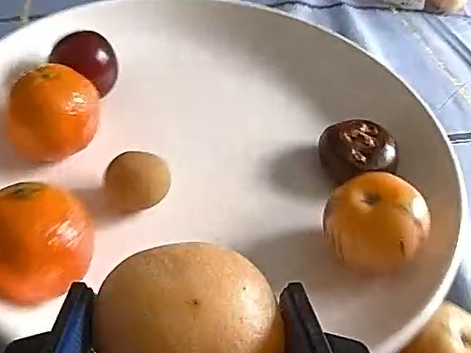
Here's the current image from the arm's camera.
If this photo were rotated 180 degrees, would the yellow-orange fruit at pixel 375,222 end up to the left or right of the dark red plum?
Left
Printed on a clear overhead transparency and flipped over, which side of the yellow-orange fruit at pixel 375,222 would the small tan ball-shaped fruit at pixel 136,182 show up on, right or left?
Right
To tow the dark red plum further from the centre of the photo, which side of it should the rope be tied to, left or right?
Left
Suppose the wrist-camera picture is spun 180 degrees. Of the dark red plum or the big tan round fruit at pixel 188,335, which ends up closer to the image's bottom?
The dark red plum
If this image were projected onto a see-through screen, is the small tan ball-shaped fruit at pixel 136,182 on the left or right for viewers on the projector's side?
Left
